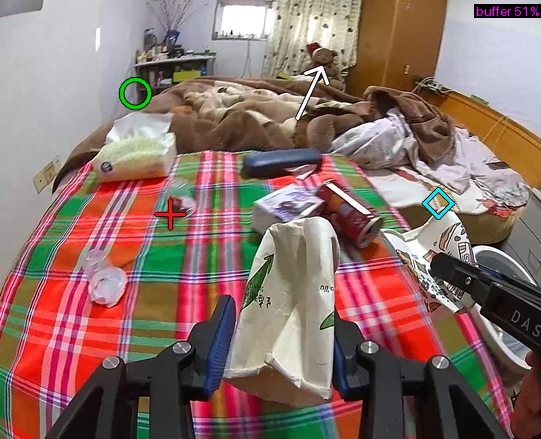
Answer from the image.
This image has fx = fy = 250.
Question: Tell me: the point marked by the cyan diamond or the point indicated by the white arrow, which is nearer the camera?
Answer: point marked by the cyan diamond

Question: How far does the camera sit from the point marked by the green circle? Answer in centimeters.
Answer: 177.9

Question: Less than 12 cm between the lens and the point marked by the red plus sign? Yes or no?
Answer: No.

